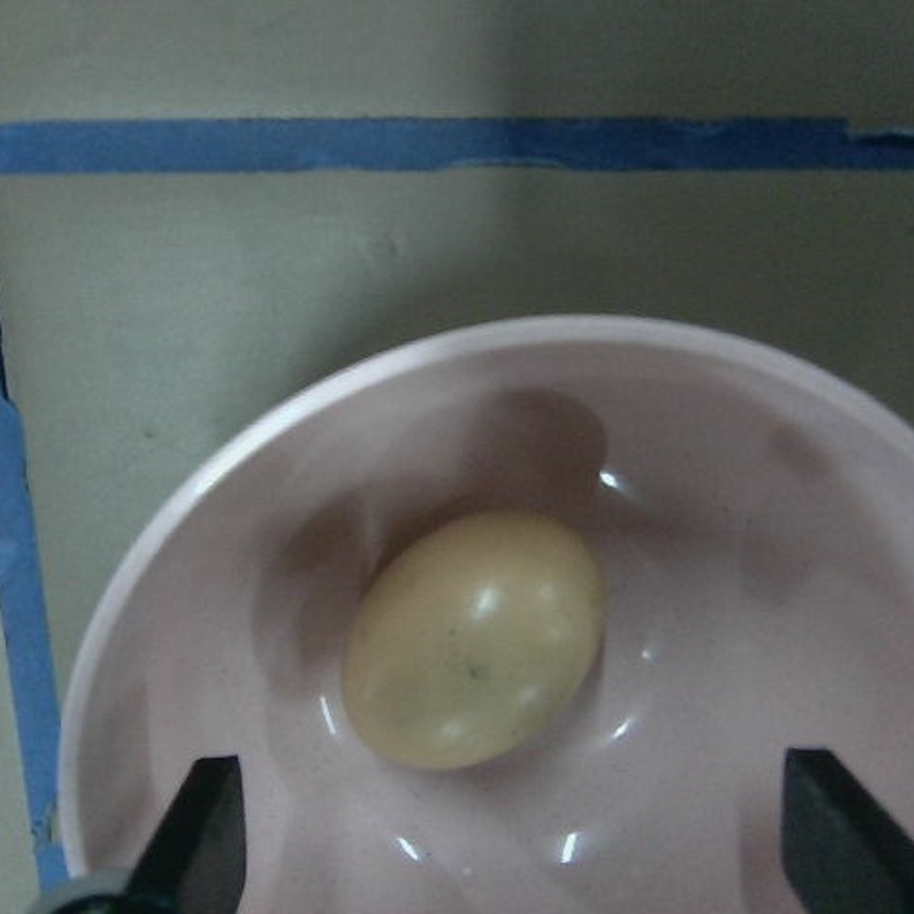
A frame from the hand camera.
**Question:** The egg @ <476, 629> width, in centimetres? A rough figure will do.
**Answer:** ~6 cm.

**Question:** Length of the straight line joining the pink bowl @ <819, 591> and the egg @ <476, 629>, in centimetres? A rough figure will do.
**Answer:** ~6 cm.

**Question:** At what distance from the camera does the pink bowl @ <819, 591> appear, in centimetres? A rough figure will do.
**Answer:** ~17 cm.

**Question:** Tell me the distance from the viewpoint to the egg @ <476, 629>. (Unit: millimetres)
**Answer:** ~165 mm.

